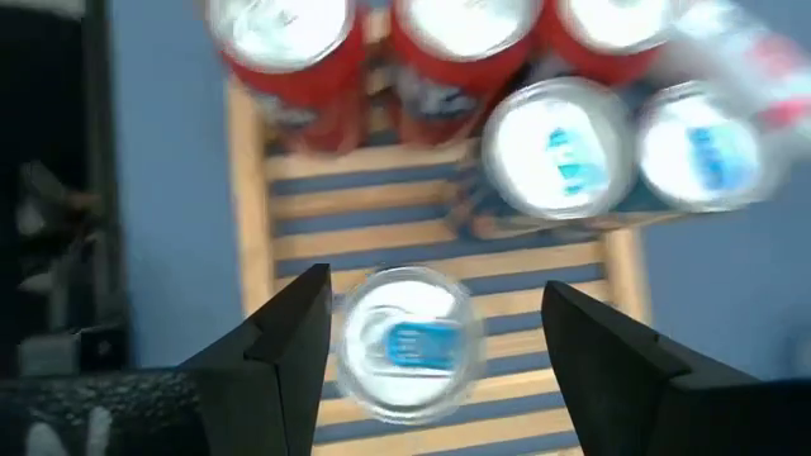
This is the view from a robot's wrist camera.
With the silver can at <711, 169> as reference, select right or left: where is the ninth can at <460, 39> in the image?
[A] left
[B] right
A
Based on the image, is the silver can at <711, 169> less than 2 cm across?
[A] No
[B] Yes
A
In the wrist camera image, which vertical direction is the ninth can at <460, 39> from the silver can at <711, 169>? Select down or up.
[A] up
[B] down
A
